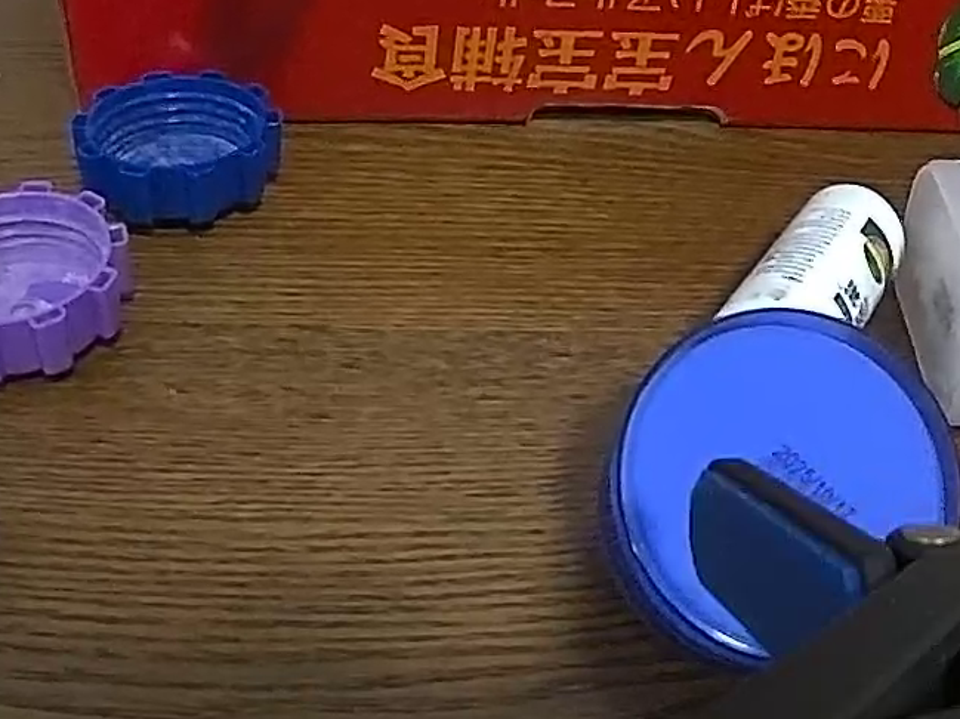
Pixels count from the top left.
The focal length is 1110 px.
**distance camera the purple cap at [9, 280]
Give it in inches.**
9.5in.

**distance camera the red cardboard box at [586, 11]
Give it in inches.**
11.5in.

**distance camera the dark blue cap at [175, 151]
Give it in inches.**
11.1in.

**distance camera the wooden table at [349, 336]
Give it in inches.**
9.7in.

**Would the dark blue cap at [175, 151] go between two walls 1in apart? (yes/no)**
No.

